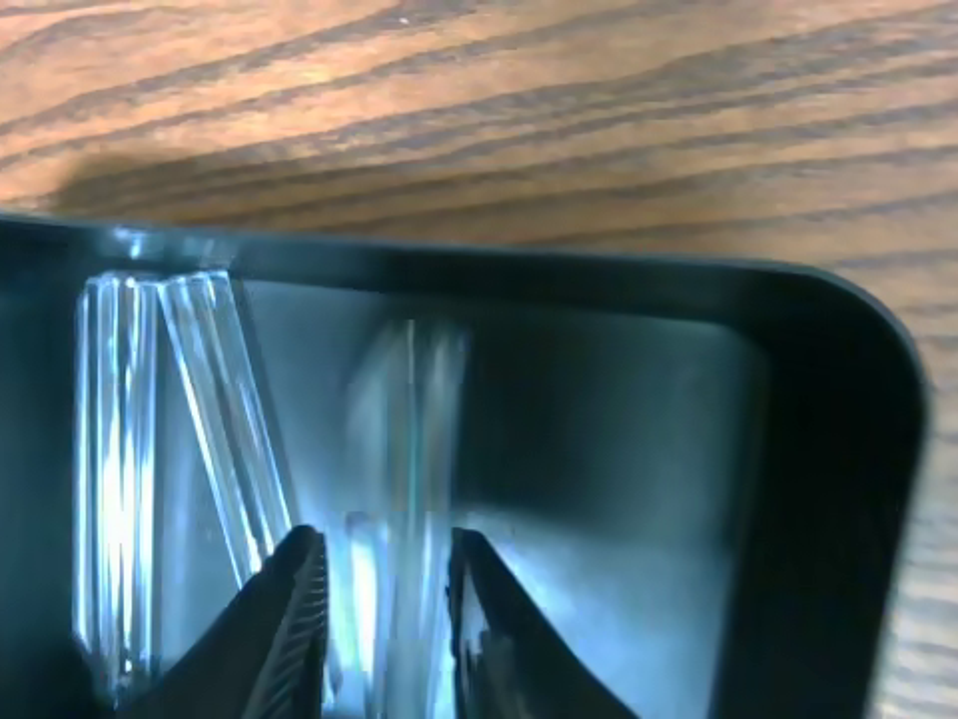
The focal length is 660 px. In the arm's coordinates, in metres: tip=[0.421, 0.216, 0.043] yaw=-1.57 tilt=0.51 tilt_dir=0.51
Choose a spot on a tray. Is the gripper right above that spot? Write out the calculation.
Tray: pixel (867, 500)
Spot straight below the gripper: (450, 485)
Offset right in the image ≈ 0.074 m
Offset up in the image ≈ 0.009 m (measured in the arm's xy plane; from this camera angle, the point appears below the landing spot)
Image right, in the arm's axes = (cos(yaw), sin(yaw)) = (cos(-1.57), sin(-1.57)) = (0.001, -1.000)
Image up, in the arm's axes = (-sin(yaw), cos(yaw)) = (1.000, 0.001)
Move = offset right * image right + offset up * image up = 0.074 * (0.001, -1.000) + 0.009 * (1.000, 0.001) = (0.009, -0.074) m
Target = tip + move = (0.421, 0.216) + (0.009, -0.074) = (0.430, 0.142) m
Length of the move = sqrt(0.009^2 + (-0.074)^2) = 0.075 m
Lined up (within 0.02 m)? 0.075 >= 0.02, so no
